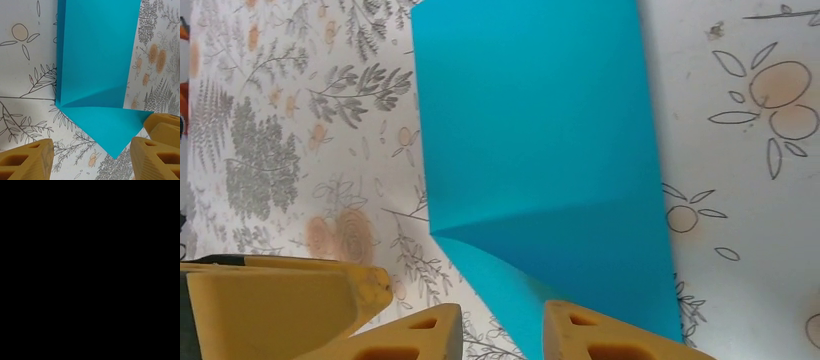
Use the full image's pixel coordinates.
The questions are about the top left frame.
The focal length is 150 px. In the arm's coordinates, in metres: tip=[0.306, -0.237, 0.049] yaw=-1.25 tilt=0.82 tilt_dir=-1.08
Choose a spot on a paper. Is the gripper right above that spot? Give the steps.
Paper: at (98, 55)
Going straight down, the gripper lands at: (56, 123)
Error right in the picture: about 0.043 m
Error up in the picture: about 0.050 m
Picture right, in the arm's axes = (cos(yaw), sin(yaw)) = (cos(-1.25), sin(-1.25)) = (0.315, -0.949)
Picture up, in the arm's axes = (-sin(yaw), cos(yaw)) = (0.949, 0.315)
Move = error right * picture right + error up * picture up = 0.043 * (0.315, -0.949) + 0.050 * (0.949, 0.315) = (0.061, -0.025) m
Target = tip + move = (0.306, -0.237) + (0.061, -0.025) = (0.367, -0.262) m
Length of the move = sqrt(0.061^2 + (-0.025)^2) = 0.066 m
Lined up (within 0.02 m)? 0.066 >= 0.02, so no
